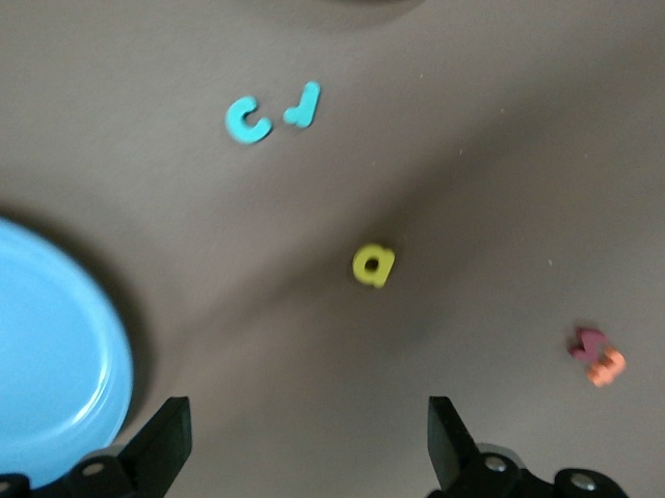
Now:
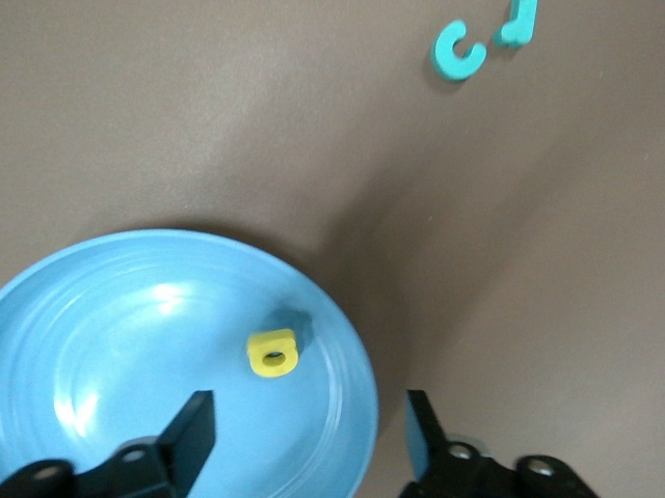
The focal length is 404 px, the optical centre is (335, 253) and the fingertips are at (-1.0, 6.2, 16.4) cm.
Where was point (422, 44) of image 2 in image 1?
[217, 111]
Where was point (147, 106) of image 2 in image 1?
out of view
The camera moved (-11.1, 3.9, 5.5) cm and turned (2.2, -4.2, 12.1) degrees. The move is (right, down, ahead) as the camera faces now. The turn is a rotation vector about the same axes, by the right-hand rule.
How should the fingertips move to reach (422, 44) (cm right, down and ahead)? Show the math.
Match in image 1: (217, 111)
Lens distortion: small
With the camera's turn undone = (217, 111) rotated by (-2.2, 4.2, -12.1) degrees = (225, 155)
Shift in x = 225 - 422 = -197 px
Pixels from centre = 225 - 335 = -110 px
Depth = (focal length * move right - pixels from centre * move ahead) / shift = (404 * (-11.1) - (-110) * 5.5) / (-197) = (-4484.4 - (-605)) / (-197) = -3879.4 / (-197) = 19.7 cm
Right of the camera = (x - centre x) * depth / focal length = (422 - 335) * 19.7 / 404 = 4.2 cm
Down from the camera = (y - centre y) * depth / focal length = (44 - 253) * 19.7 / 404 = -10.2 cm
Offset = (right, down, depth) - fingertips = (4.2, -10.2, 19.7) - (-1.0, 6.2, 16.4) = (5.2, -16.4, 3.3) cm
Between the fingers? no
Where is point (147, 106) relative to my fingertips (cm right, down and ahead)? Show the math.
Match in image 1: out of view, so can't triangulate
Depth by eye ≈ 18.7 cm
Right of the camera = (x - centre x) * depth / focal length = (147 - 335) * 18.7 / 404 = -8.7 cm
Down from the camera = (y - centre y) * depth / focal length = (106 - 253) * 18.7 / 404 = -6.8 cm
Offset = (right, down, depth) - fingertips = (-8.7, -6.8, 18.7) - (-1.0, 6.2, 16.4) = (-7.7, -13.0, 2.3) cm
Between the fingers? no
